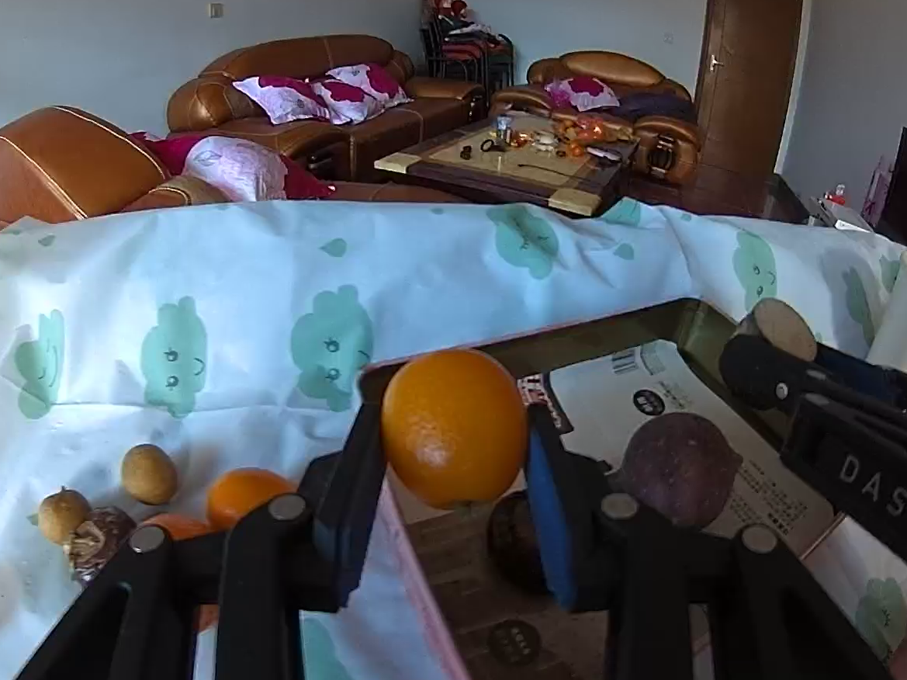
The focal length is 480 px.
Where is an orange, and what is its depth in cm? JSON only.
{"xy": [451, 409], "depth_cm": 10.1}
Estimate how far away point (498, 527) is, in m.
0.156
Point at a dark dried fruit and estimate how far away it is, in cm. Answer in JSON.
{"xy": [680, 465], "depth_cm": 14.9}
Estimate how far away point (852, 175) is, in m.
2.121
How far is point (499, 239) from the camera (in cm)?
26.9
